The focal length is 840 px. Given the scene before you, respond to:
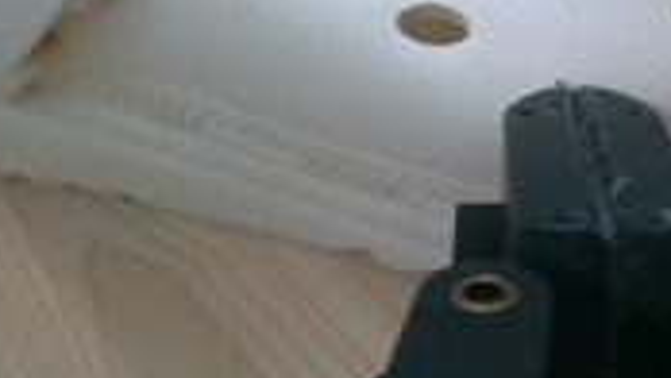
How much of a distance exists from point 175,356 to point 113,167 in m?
0.041

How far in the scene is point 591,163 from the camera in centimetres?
8.6

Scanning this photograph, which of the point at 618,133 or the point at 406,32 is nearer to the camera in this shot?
the point at 618,133

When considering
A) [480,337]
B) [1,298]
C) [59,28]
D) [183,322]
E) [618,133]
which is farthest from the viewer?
[1,298]

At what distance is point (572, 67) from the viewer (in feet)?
0.348

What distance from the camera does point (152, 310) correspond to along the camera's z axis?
18.6cm

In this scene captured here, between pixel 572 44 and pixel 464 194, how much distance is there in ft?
0.099

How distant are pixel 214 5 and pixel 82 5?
0.025m

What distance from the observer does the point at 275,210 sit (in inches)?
6.74

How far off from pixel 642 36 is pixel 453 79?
26 millimetres

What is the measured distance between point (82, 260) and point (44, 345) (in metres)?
0.019

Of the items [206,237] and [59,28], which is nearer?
[59,28]

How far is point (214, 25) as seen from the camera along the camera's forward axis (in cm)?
13.3

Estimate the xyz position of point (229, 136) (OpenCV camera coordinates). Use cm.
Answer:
(-1.8, -1.0, 15.5)

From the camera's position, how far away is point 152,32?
0.144 meters

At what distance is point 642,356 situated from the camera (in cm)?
7.5

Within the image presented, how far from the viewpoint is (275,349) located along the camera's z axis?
0.171 meters

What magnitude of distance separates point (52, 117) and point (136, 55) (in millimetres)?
39

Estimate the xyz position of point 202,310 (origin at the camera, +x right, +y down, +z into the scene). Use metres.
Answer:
(-0.025, 0.024, 0.181)

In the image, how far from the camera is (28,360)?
7.56 inches

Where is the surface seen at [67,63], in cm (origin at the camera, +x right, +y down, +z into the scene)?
(-4.7, -2.3, 16.4)

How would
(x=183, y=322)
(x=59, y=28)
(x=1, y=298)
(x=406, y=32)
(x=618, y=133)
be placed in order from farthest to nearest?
(x=1, y=298) → (x=183, y=322) → (x=59, y=28) → (x=406, y=32) → (x=618, y=133)

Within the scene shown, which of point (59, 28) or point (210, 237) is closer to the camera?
point (59, 28)
